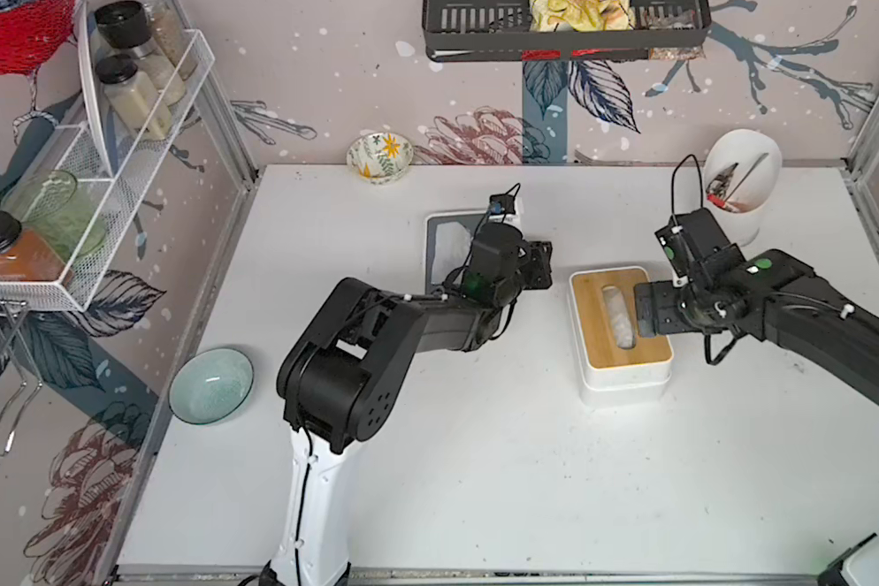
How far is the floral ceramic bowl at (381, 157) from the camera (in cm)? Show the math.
Actual span: about 12.9 cm
Edges: (346, 157), (416, 157)
Apparent span = 416 - 346 = 70 px
Focal length: about 640 px
Distance = focal length * actual span / apparent span = 640 * 12.9 / 70 = 117.9 cm
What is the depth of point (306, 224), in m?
1.163
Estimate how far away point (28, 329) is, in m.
0.750
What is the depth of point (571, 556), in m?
0.799
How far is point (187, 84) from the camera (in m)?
0.886
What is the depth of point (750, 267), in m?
0.627
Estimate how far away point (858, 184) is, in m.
1.273
